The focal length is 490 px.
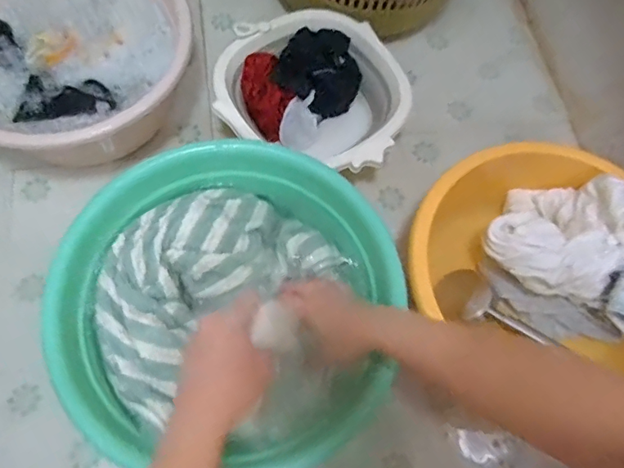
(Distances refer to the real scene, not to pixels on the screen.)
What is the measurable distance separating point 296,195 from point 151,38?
32.9 centimetres

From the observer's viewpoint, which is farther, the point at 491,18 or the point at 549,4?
the point at 491,18

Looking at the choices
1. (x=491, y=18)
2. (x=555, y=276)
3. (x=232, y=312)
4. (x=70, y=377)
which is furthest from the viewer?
(x=491, y=18)

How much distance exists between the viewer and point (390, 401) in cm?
59.6

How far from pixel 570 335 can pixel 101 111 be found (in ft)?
2.307

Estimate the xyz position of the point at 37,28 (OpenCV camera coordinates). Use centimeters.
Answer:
(-40.7, -30.4, 71.7)

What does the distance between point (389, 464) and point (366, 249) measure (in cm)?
25.8

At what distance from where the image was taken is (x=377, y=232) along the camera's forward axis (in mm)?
577

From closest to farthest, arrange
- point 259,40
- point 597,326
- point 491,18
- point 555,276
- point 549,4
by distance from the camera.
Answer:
point 555,276, point 597,326, point 259,40, point 549,4, point 491,18

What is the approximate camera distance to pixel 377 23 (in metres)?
0.783

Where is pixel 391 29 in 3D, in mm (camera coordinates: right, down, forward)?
(127, -328, 794)

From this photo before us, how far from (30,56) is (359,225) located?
1.690ft

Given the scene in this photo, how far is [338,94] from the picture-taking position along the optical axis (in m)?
0.762

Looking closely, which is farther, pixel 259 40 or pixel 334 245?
pixel 259 40

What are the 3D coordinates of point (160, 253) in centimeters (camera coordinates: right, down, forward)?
(-17.7, 2.2, 57.0)

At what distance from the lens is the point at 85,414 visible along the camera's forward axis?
1.581ft

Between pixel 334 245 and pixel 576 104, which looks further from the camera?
pixel 576 104

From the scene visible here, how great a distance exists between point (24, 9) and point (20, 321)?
453 mm

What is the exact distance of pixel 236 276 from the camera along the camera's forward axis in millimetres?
576

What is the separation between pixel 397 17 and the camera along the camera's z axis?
2.551 feet

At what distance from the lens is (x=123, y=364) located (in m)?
0.522

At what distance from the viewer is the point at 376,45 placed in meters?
0.758

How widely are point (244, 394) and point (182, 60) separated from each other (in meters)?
0.480
